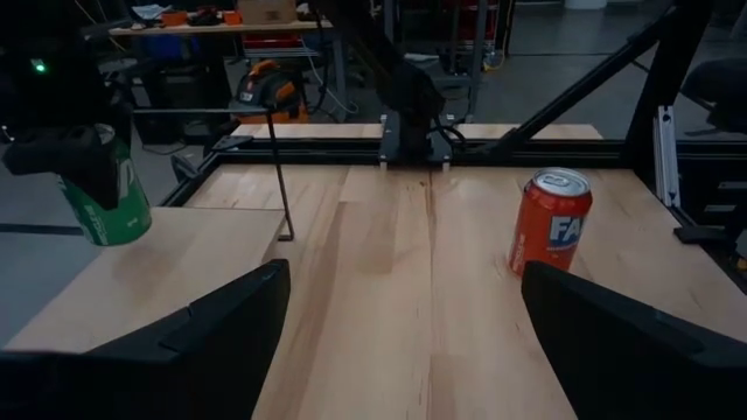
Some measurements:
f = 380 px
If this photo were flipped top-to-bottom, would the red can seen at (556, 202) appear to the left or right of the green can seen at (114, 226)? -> Right
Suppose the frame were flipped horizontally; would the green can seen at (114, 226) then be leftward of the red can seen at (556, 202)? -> No
